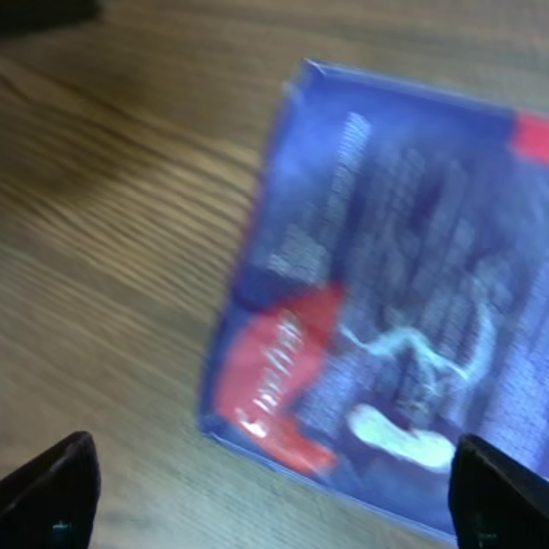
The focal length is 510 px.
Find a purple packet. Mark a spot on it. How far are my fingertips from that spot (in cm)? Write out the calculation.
Where the fingertips would meet: pixel (270, 461), depth ≈ 9.5 cm
Purple packet: pixel (478, 233), depth ≈ 13.3 cm
Ahead = object depth − fingertip depth = 13.3 − 9.5 = 3.8 cm
Right of the fingertips ≈ 5.5 cm
Down from the fingertips ≈ -4.6 cm
Distance = √(ahead² + right² + down²) = √(3.8² + 5.5² + (-4.6)²) = 8.1 cm
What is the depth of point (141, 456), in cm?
22.4
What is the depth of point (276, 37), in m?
0.203
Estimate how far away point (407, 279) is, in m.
0.138
